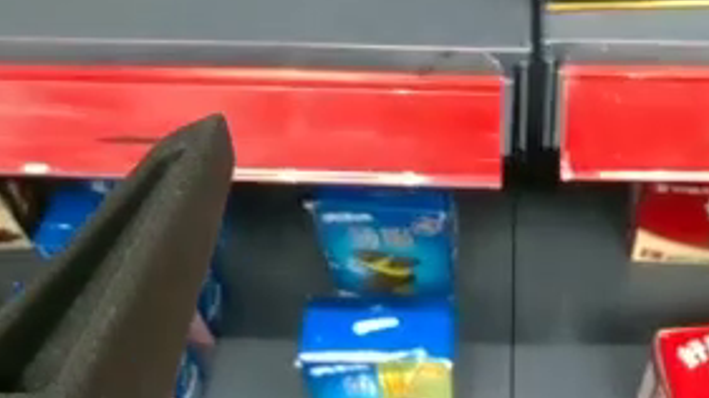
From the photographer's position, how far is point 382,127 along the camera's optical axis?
309 mm

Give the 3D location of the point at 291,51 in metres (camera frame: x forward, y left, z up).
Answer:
(0.307, 0.022, 0.054)

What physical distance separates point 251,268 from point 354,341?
18.6 centimetres

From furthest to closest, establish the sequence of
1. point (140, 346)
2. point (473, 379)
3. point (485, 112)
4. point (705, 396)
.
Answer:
point (473, 379) → point (705, 396) → point (485, 112) → point (140, 346)

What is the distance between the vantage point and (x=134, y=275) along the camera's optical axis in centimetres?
9.2

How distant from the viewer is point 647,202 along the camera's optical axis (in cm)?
62.0

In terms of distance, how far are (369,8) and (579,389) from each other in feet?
1.352

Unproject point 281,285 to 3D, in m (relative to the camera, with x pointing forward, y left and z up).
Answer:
(0.697, 0.058, -0.071)

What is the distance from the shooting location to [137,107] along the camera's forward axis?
0.315 m

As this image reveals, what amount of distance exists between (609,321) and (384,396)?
20.2cm

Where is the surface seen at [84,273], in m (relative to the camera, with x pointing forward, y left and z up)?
(0.093, 0.028, -0.008)

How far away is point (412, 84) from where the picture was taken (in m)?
0.300

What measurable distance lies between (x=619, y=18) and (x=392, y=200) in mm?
299

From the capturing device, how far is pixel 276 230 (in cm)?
72.8

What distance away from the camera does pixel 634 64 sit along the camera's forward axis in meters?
0.281

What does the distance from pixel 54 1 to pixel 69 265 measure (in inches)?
10.33

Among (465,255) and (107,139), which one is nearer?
(107,139)

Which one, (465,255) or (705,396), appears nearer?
(705,396)

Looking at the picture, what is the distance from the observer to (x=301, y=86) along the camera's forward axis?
1.005 feet

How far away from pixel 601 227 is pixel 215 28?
47.4 centimetres

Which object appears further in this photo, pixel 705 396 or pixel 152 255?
pixel 705 396

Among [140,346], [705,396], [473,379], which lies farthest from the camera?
[473,379]

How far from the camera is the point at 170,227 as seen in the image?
0.330 ft
